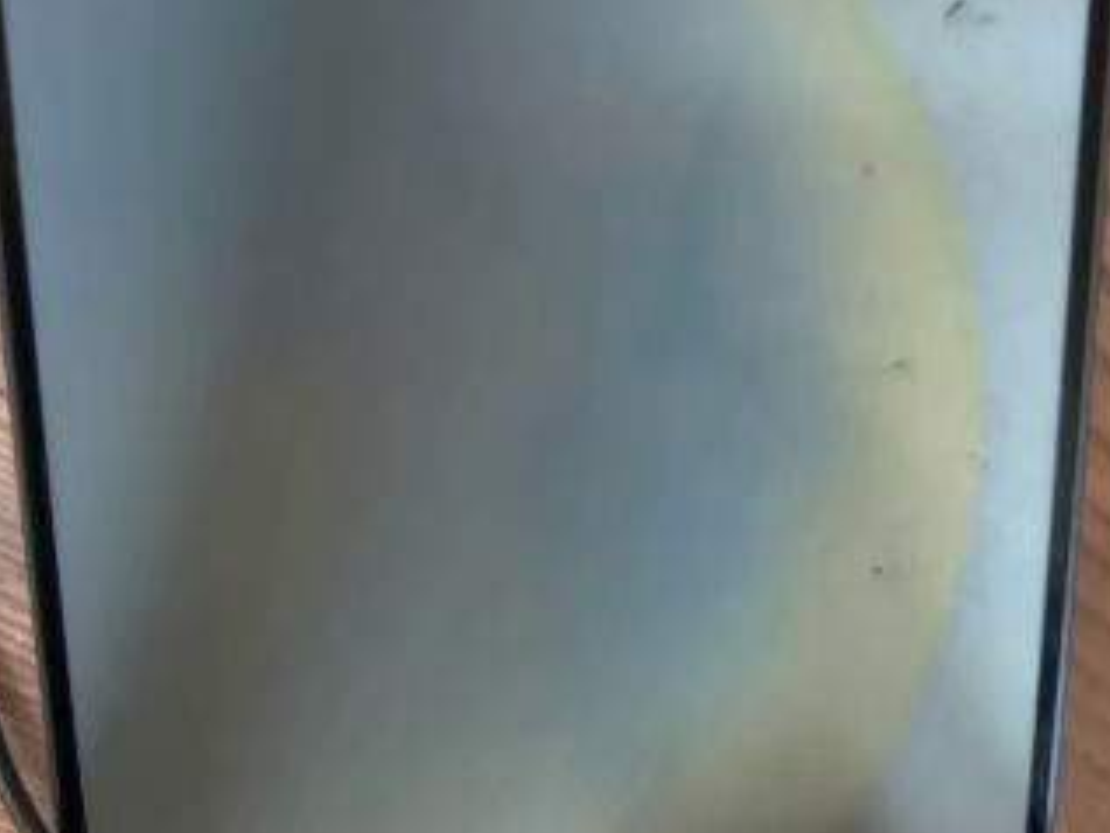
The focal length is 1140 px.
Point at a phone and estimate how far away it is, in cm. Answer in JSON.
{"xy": [547, 250], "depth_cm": 6.7}
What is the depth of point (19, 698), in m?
0.204
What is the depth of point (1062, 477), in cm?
7.2
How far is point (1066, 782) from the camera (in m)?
0.281
